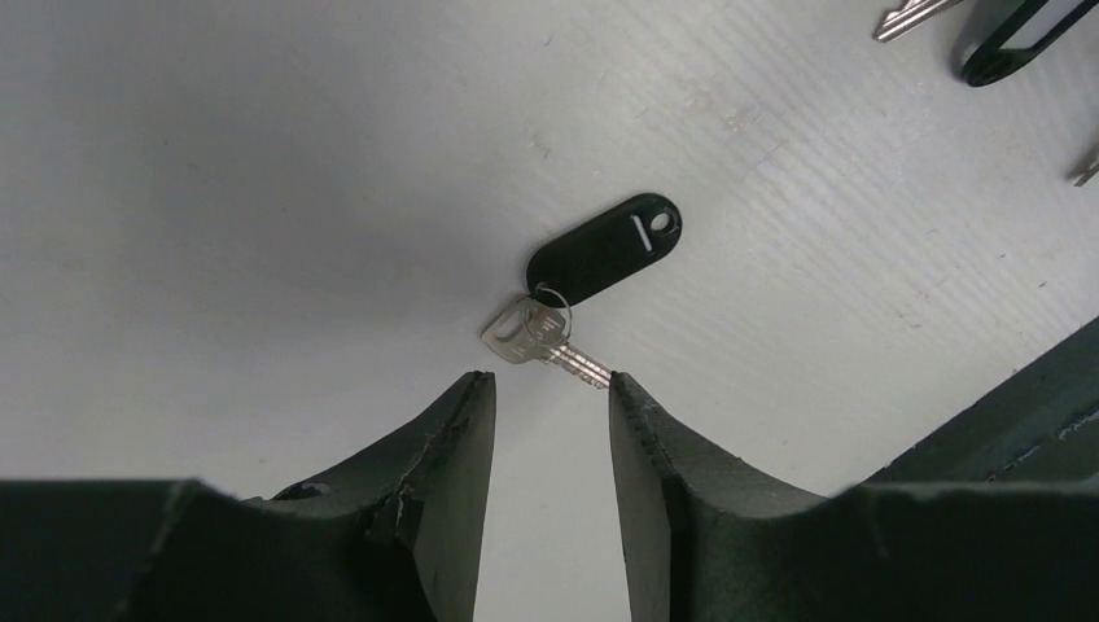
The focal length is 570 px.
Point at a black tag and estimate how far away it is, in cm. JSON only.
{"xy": [624, 240], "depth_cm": 16.2}
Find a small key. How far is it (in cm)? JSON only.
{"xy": [532, 340], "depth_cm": 18.0}
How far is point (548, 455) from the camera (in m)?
0.216
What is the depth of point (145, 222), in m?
0.138
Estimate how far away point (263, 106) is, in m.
0.128
